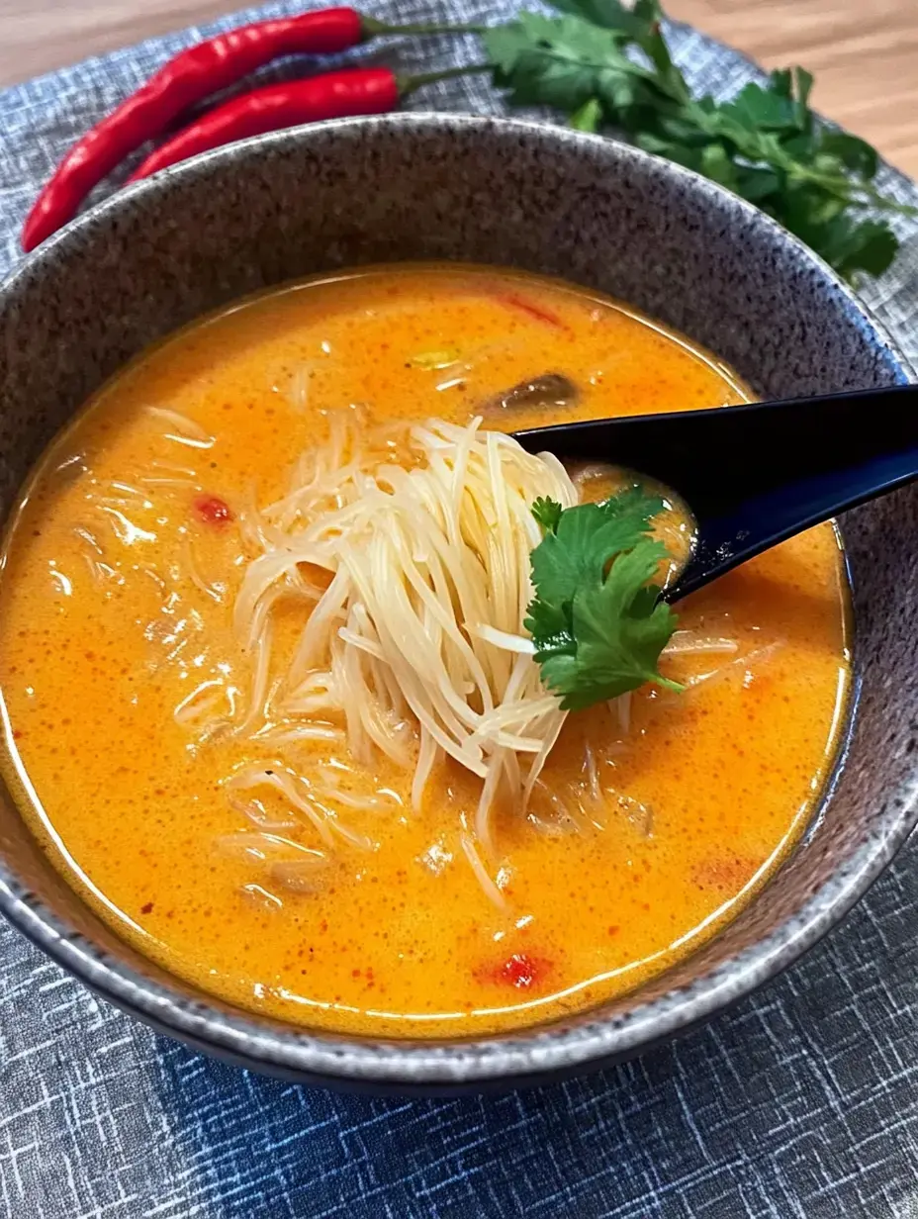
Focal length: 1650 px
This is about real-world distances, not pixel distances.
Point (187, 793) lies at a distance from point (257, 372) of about 9.9 cm.
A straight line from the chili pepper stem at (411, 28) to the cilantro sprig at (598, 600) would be 19.3 cm long.
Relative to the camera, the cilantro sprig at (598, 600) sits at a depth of 29.7 cm.
